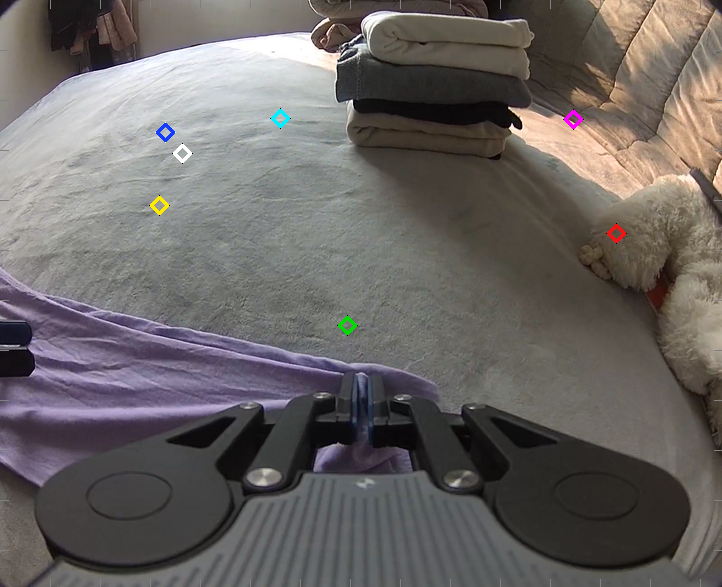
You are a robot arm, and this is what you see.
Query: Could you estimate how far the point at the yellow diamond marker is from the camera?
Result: I'd estimate 26.4 cm.
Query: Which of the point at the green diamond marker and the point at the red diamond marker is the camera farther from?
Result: The point at the red diamond marker, I'd say.
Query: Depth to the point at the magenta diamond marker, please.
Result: 45.2 cm.
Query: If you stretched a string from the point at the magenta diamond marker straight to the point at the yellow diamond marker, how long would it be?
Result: ~64.3 cm
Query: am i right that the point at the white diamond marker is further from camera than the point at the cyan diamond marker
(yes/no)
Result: no
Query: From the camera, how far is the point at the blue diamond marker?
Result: 37.4 cm, roughly.
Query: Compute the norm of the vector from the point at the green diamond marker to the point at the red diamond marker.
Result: Looks like 24.3 cm.
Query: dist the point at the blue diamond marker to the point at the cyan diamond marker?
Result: Around 17.2 cm.
